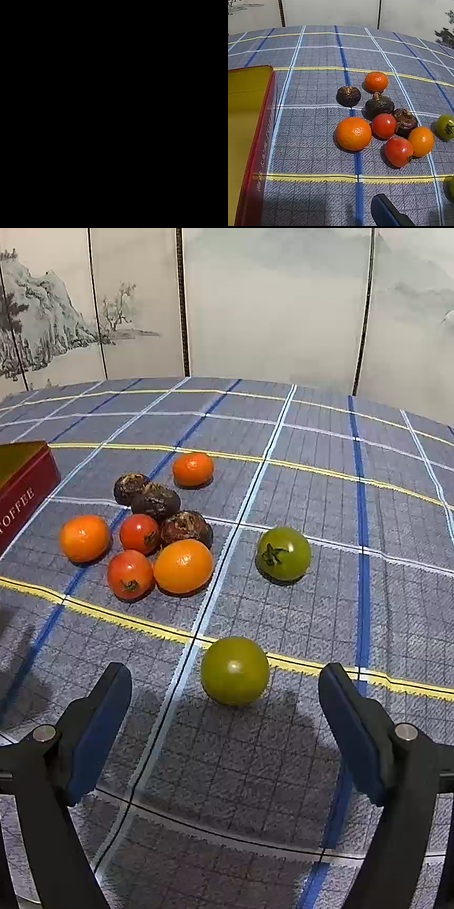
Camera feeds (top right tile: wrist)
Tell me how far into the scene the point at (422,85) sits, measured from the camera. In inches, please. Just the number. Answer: 13.0
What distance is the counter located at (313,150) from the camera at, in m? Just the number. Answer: 0.196
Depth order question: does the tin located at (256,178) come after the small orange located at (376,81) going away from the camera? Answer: No
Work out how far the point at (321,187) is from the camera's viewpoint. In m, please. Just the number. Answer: 0.164
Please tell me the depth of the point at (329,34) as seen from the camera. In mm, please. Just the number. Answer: 482
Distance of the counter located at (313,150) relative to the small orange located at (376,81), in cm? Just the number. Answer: 14.8
